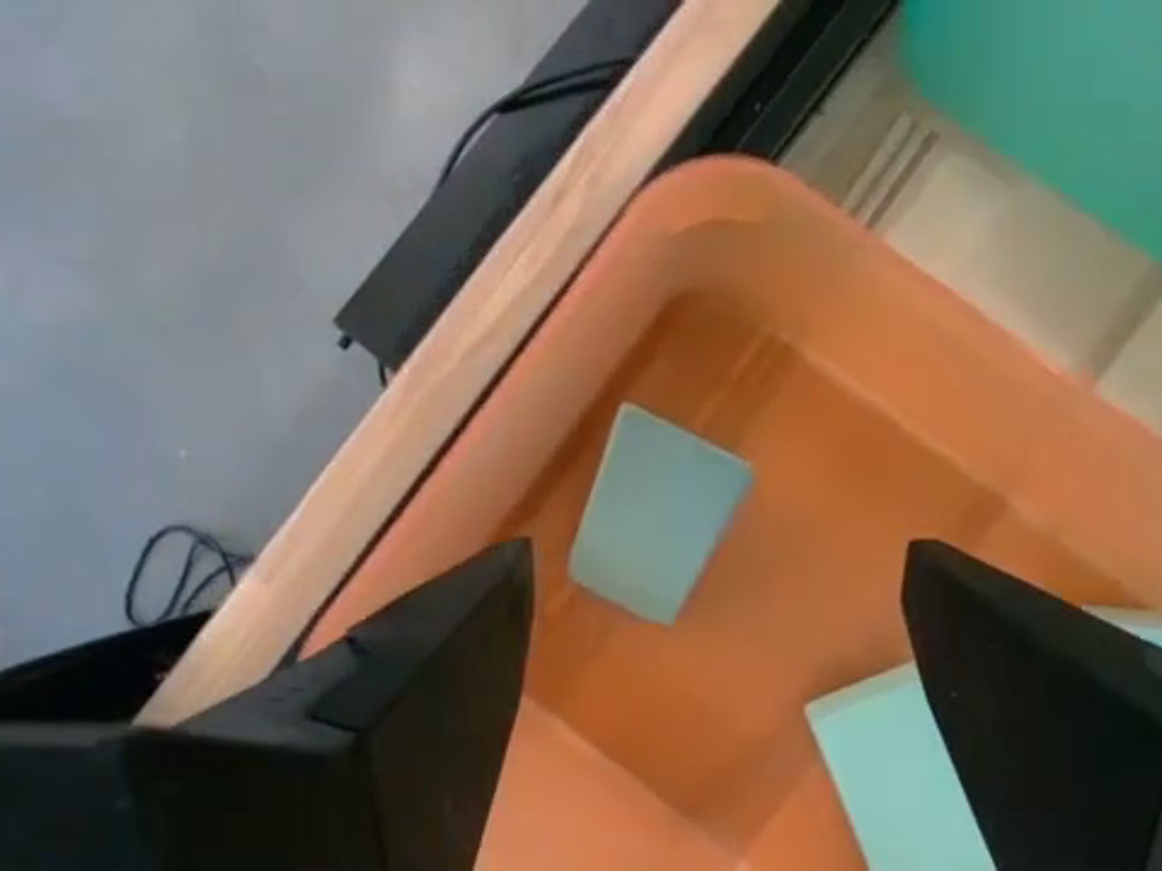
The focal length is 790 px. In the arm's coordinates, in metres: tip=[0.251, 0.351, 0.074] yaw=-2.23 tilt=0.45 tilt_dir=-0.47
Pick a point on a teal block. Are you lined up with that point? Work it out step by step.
Teal block: pixel (669, 487)
Going straight down, the gripper lands at: (736, 554)
Error right in the image ≈ -0.013 m
Error up in the image ≈ 0.015 m
Image right, in the arm's axes = (cos(yaw), sin(yaw)) = (cos(-2.23), sin(-2.23)) = (-0.612, -0.790)
Image up, in the arm's axes = (-sin(yaw), cos(yaw)) = (0.790, -0.612)
Move = error right × image right + error up × image up = -0.013 × (-0.612, -0.790) + 0.015 × (0.790, -0.612) = (0.020, 0.001) m
Target = tip + move = (0.251, 0.351) + (0.020, 0.001) = (0.271, 0.352) m
Length of the move = √(0.020² + 0.001²) = 0.02002 m
Lined up (within 0.02 m)? 0.02002 ≥ 0.02, so no
